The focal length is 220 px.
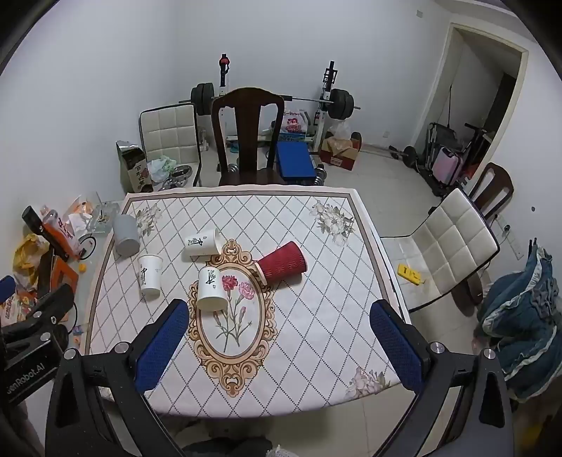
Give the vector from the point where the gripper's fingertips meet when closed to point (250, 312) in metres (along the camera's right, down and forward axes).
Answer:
(-0.070, 0.141, 0.365)

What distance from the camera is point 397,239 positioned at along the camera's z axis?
109.3 centimetres

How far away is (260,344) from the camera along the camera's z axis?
1.476ft

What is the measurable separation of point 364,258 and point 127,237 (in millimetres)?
700

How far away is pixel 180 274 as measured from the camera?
1.751 ft

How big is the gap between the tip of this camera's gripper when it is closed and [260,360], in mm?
382

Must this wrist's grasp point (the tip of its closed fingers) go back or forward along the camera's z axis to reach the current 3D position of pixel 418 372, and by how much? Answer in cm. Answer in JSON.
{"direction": "back", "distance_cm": 7.3}

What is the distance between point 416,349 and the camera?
0.06 metres

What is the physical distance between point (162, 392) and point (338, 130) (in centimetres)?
232.9

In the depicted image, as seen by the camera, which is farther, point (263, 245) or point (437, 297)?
point (437, 297)

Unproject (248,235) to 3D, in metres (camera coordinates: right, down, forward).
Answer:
(-0.090, -0.008, 0.632)

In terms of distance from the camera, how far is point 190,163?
52.54 inches

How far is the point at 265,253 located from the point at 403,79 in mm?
2748

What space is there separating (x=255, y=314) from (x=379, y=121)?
9.176ft

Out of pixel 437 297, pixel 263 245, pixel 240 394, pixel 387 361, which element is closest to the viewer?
pixel 240 394

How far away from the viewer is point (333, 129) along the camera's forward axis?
78.45 inches

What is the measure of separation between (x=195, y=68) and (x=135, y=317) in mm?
2258

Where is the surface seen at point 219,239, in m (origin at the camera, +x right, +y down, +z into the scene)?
(-0.176, 0.004, 0.614)

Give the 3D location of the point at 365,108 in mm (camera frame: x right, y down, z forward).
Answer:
(1041, -1572, 2128)

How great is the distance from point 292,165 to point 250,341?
1.54 metres

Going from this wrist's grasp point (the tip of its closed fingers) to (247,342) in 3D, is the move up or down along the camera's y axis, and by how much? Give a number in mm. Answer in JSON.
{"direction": "down", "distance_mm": 201}

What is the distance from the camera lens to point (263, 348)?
17.50 inches

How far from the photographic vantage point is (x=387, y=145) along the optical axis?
100.99 inches

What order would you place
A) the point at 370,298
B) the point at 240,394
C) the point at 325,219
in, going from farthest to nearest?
1. the point at 325,219
2. the point at 370,298
3. the point at 240,394

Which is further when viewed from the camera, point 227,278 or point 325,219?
point 325,219

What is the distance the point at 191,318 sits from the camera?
1.529ft

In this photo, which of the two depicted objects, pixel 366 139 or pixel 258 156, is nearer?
pixel 258 156
